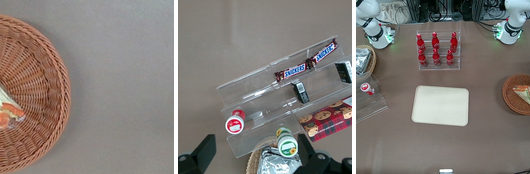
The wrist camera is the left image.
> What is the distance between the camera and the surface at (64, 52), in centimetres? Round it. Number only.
59
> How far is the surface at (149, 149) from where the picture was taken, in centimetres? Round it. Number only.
65
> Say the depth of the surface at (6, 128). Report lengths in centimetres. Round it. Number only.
57
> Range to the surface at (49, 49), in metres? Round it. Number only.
0.54
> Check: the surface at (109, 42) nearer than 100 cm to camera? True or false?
true
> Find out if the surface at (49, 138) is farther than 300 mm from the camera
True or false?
true
